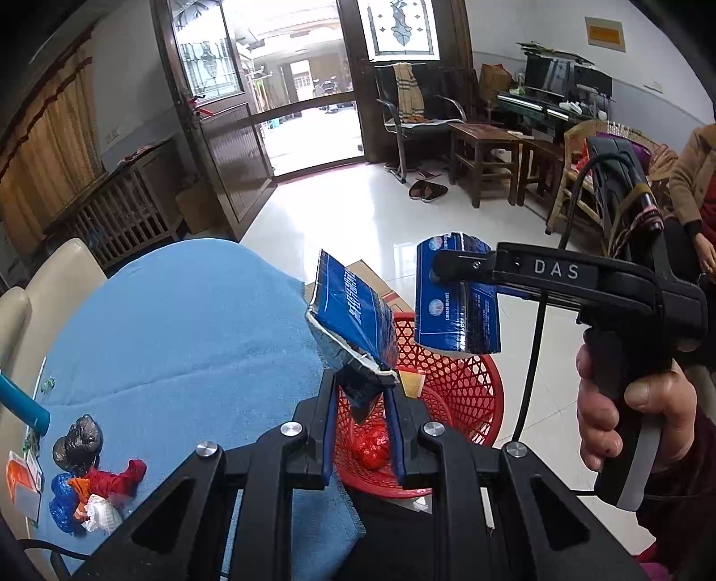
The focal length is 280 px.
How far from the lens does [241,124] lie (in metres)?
1.612

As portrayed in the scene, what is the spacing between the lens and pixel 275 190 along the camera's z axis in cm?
224.4

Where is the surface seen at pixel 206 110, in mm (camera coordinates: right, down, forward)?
(-847, -1105, 1069)

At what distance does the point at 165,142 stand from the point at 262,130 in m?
0.872

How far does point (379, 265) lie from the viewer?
4.393 ft

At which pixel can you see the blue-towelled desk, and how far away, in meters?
(179, 322), 0.372 meters

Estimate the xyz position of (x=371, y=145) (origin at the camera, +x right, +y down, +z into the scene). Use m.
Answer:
(0.129, -1.497, 2.223)

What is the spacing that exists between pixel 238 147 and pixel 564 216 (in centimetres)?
220.4

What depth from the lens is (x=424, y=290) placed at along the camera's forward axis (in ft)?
0.608

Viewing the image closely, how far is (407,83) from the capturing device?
1653 mm

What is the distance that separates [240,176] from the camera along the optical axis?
5.590ft

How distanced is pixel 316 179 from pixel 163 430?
2390 mm

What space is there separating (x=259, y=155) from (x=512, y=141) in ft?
6.322

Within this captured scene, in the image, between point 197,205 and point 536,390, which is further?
point 197,205

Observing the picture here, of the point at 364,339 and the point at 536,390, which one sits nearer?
the point at 364,339

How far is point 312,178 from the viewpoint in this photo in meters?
2.304

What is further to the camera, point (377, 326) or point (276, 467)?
point (377, 326)

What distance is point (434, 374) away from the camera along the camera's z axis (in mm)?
399
